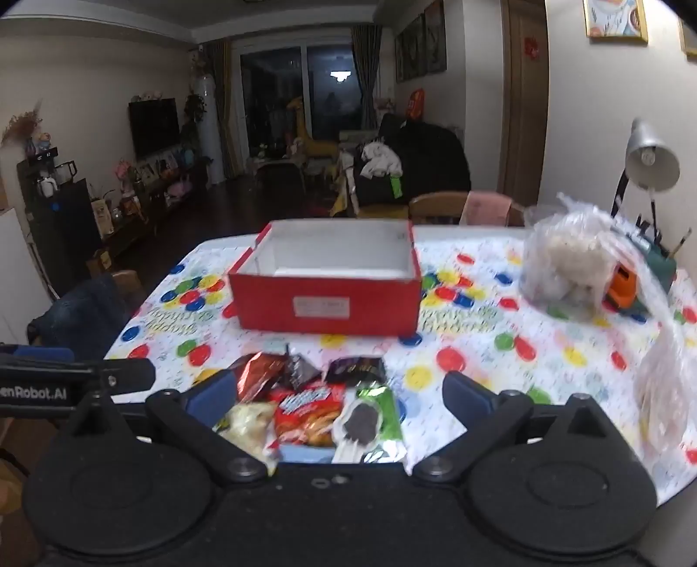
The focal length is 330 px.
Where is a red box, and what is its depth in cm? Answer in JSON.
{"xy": [306, 261], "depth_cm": 67.4}
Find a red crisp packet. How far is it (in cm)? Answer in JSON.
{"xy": [303, 418], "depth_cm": 34.9}
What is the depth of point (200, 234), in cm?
247.5
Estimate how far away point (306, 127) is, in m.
4.46
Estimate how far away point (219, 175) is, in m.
4.18
